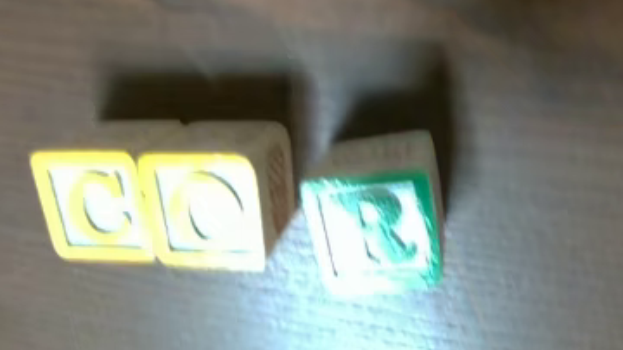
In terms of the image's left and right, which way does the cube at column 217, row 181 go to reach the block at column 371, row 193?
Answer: Right
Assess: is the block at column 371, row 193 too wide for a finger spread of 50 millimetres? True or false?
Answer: False
